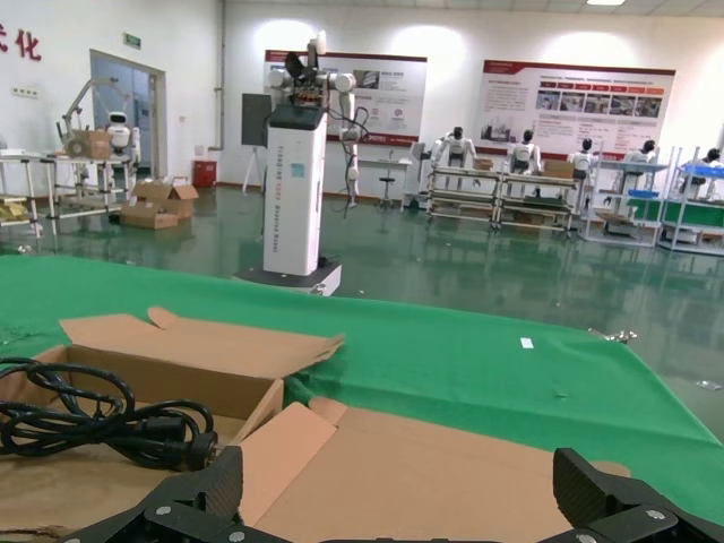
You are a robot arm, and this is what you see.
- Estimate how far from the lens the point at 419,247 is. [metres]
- 4.639 metres
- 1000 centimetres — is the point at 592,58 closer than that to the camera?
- yes
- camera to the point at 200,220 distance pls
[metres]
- 5.118 metres
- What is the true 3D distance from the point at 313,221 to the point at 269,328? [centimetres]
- 195.0 centimetres
